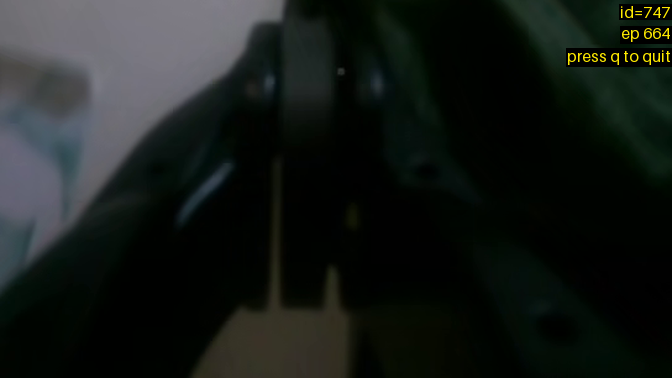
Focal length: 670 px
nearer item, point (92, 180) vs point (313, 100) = point (313, 100)
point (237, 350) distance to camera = 0.21 metres
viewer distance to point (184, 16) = 0.22 metres
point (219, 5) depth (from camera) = 0.22 metres
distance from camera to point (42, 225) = 0.22 metres
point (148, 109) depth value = 0.22 metres
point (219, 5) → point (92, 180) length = 0.07 metres
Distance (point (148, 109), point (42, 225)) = 0.05 metres
